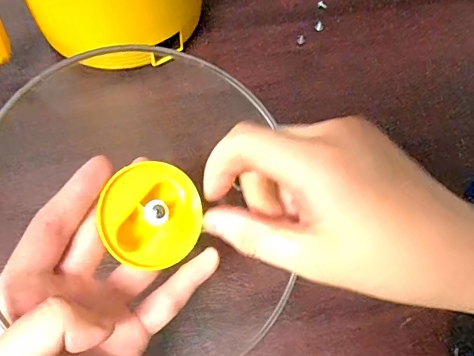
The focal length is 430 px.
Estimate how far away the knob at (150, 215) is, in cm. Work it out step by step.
Endpoints: (149, 160), (149, 271)
Physical size ≈ 5.7 cm
Size in the image = 271 - 160 = 111 px
Depth = focal length * physical size / size in the image = 430 * 5.7 / 111 = 22.1 cm
